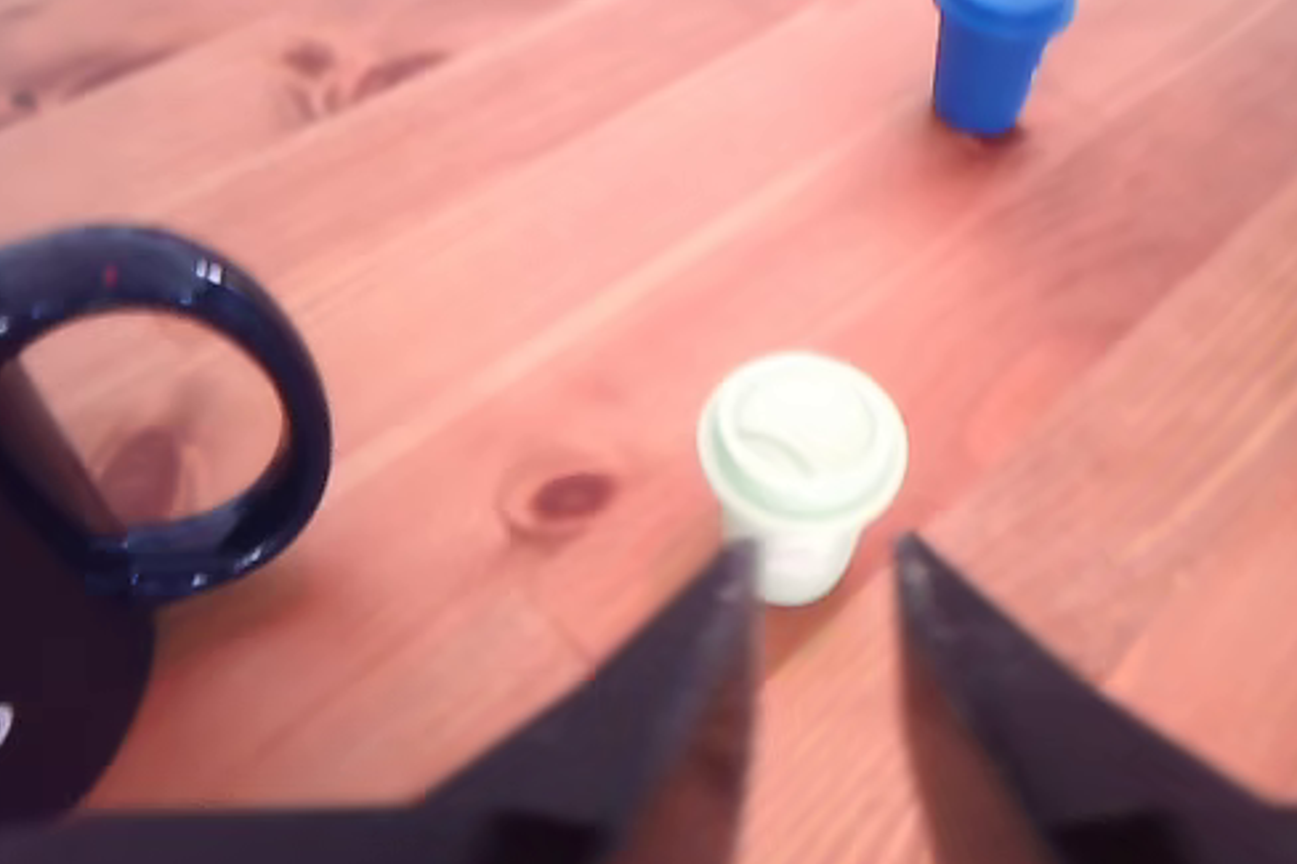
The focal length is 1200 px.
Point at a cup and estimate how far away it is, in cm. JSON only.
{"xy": [798, 437], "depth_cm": 20.6}
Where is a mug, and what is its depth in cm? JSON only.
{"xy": [35, 588], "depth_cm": 17.5}
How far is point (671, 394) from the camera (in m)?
0.263
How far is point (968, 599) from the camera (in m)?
0.109
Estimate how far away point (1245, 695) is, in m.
0.226
